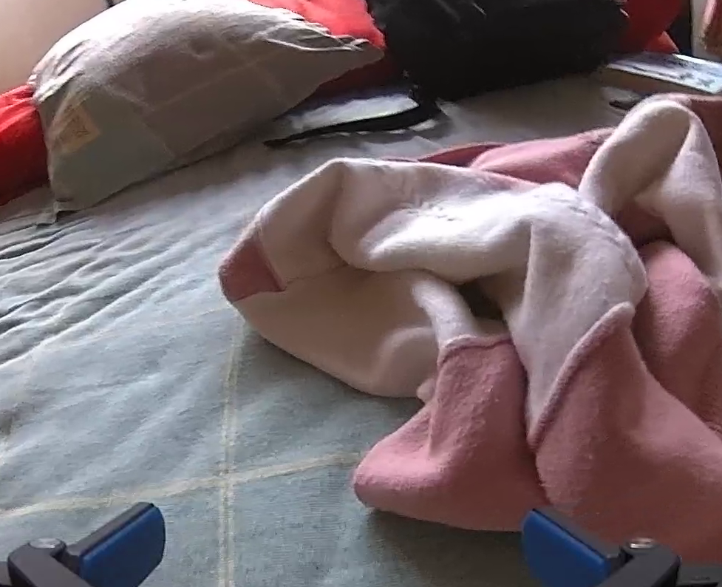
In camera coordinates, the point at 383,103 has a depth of 0.711 m.
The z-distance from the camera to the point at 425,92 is 0.710 m.
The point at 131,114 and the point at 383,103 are 0.325 m apart.
